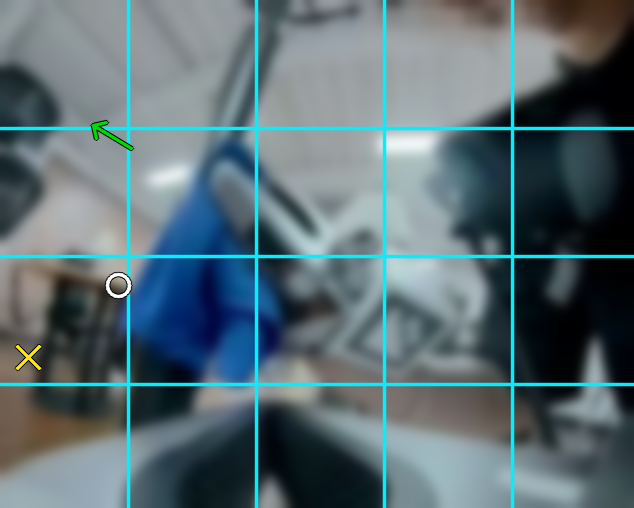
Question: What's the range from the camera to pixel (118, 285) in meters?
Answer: about 0.93 m

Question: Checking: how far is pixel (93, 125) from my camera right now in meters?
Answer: about 2.35 m

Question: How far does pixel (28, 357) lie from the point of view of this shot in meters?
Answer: about 1.23 m

